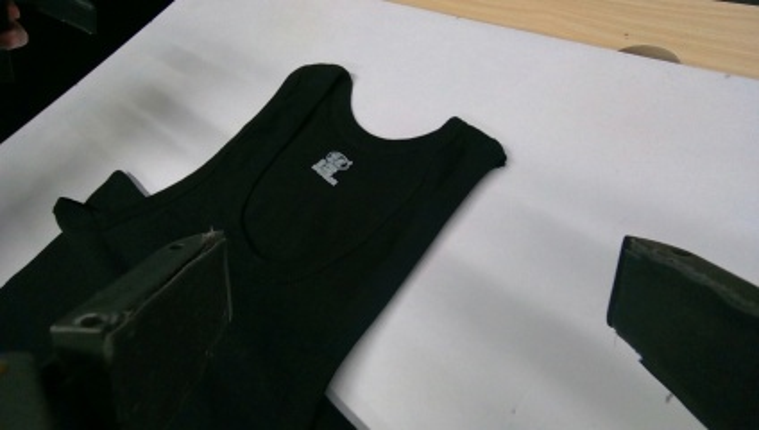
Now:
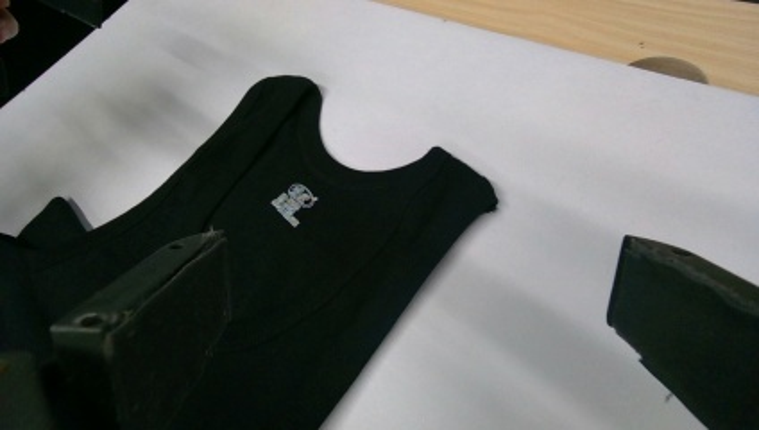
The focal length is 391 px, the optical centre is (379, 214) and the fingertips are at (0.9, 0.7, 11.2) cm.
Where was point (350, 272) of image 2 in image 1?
[383, 217]
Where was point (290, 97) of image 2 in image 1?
[325, 81]
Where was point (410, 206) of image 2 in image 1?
[433, 164]
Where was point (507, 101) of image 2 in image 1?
[513, 80]
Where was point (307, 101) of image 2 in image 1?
[339, 84]
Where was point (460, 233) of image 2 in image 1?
[475, 183]
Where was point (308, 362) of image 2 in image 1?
[350, 288]
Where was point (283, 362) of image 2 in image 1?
[329, 289]
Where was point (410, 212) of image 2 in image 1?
[433, 168]
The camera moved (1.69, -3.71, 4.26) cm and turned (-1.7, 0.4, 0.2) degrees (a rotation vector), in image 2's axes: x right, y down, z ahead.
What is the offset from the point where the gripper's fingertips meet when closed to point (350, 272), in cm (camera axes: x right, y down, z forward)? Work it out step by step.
Match in image 1: (383, 217)
Lens distortion: small
With the camera's turn undone = (383, 217) rotated by (1.7, -0.4, -0.2) degrees = (380, 205)
Parallax in y = 205 − 272 = -67 px
Pixels from centre = 205 − 214 = -9 px
Depth = (focal length × move down − pixels from centre × move ahead) / parallax = (391 × (-3.71) − (-9) × 4.26) / (-67) = (-1450.61 − (-38.34)) / (-67) = -1412.27 / (-67) = 21.1 cm
Right of the camera = (x − centre x) × depth / focal length = (350 − 379) × 21.1 / 391 = -1.6 cm
Down from the camera = (y − centre y) × depth / focal length = (272 − 214) × 21.1 / 391 = 3.1 cm
Offset = (right, down, depth) − fingertips = (-1.6, 3.1, 21.1) − (0.9, 0.7, 11.2) = (-2.5, 2.4, 9.9) cm
Between the fingers? no
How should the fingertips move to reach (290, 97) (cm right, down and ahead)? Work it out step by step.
Match in image 1: (325, 81)
Lens distortion: small
With the camera's turn undone = (325, 81) rotated by (1.7, -0.4, -0.2) degrees = (321, 68)
Parallax in x = 321 − 290 = 31 px
Pixels from centre = 321 − 379 = -58 px
Depth = (focal length × move right − pixels from centre × move ahead) / parallax = (391 × 1.69 − (-58) × 4.26) / 31 = (660.79 − (-247.08)) / 31 = 907.87 / 31 = 29.3 cm
Right of the camera = (x − centre x) × depth / focal length = (290 − 379) × 29.3 / 391 = -6.7 cm
Down from the camera = (y − centre y) × depth / focal length = (97 − 214) × 29.3 / 391 = -8.8 cm
Offset = (right, down, depth) − fingertips = (-6.7, -8.8, 29.3) − (0.9, 0.7, 11.2) = (-7.6, -9.5, 18.1) cm
Between the fingers? no
